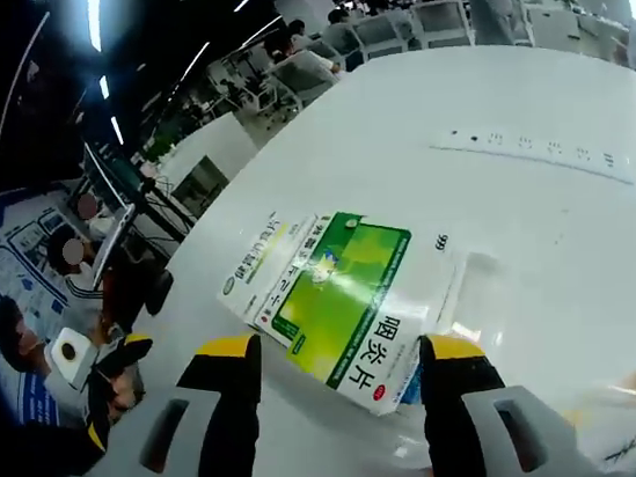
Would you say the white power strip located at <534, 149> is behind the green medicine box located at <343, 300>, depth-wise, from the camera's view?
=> yes
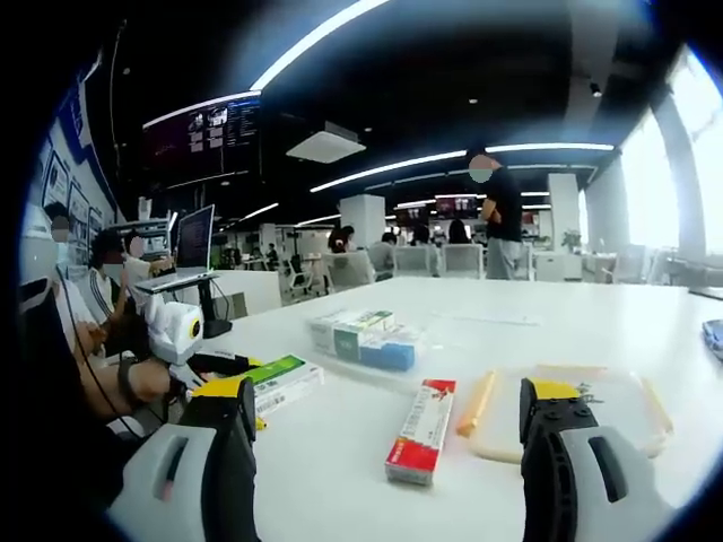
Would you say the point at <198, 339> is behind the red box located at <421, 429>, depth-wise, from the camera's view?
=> yes
